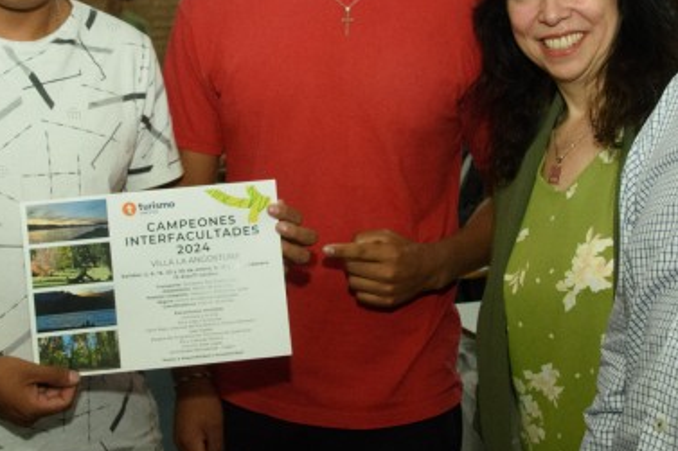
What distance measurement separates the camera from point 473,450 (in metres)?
4.21

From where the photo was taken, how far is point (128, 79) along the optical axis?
2.37m

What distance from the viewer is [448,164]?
2.67m

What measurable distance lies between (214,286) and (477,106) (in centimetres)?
73

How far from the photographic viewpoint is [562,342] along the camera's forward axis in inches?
92.3

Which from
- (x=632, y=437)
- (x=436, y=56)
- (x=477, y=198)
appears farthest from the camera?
(x=477, y=198)

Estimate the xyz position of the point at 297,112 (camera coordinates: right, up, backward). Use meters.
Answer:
(-0.09, 0.24, -2.54)

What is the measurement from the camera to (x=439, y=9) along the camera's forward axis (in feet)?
8.66

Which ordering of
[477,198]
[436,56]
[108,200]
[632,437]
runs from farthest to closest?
1. [477,198]
2. [436,56]
3. [108,200]
4. [632,437]

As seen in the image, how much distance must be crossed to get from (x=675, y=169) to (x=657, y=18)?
756 millimetres

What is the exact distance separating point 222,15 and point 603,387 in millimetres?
1185

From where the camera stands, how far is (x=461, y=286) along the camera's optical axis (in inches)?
229

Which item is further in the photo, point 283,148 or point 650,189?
point 283,148

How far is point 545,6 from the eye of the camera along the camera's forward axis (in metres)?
2.43

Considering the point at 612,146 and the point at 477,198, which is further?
the point at 477,198

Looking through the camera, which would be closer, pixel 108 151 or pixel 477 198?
pixel 108 151

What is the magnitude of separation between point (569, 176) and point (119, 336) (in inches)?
37.3

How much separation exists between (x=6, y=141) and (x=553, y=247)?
1.07 metres

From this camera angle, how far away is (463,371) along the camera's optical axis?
13.7 ft

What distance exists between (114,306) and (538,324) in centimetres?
82

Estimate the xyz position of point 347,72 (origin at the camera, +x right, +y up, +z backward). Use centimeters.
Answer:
(2, 32, -253)

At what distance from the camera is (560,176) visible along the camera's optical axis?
8.10 feet

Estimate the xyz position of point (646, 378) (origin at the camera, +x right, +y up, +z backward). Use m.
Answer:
(0.44, -0.22, -1.75)
